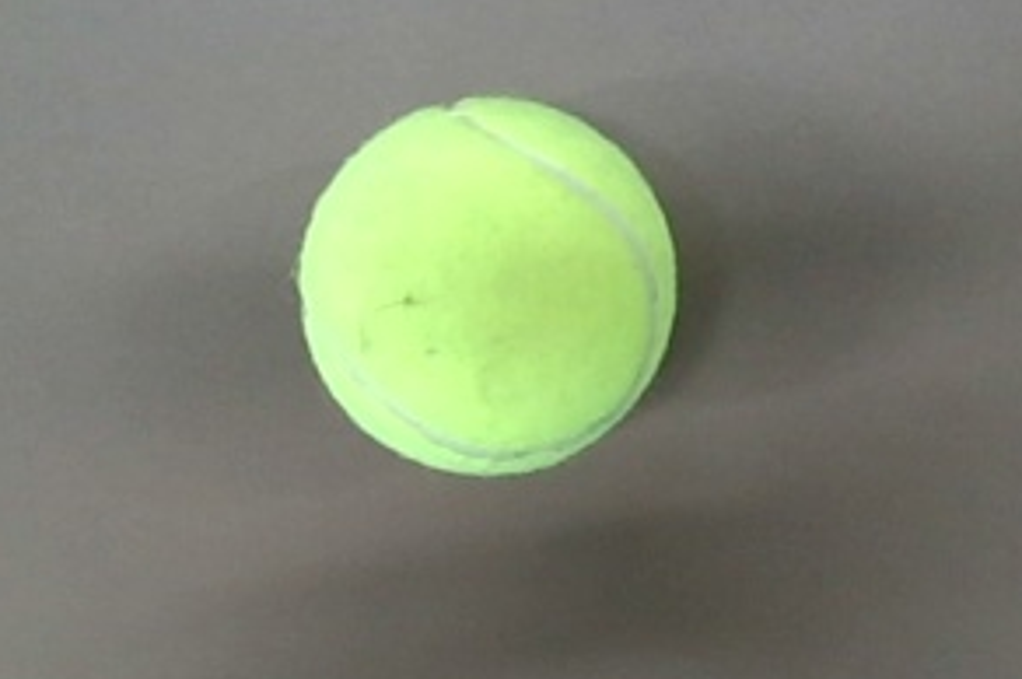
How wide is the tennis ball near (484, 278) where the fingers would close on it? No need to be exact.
approx. 6 cm
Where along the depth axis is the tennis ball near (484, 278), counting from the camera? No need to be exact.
approx. 21 cm
